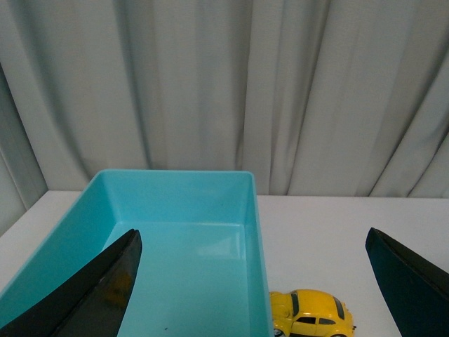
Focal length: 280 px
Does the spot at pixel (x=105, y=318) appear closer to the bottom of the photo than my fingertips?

yes

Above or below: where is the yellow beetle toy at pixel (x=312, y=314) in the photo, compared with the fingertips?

below

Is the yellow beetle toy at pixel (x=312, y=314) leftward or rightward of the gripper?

right

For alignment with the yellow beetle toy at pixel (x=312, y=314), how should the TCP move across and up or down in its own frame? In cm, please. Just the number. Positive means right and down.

(8.6, 21.2)

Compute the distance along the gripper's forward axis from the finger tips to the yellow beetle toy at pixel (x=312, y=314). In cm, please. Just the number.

10.5

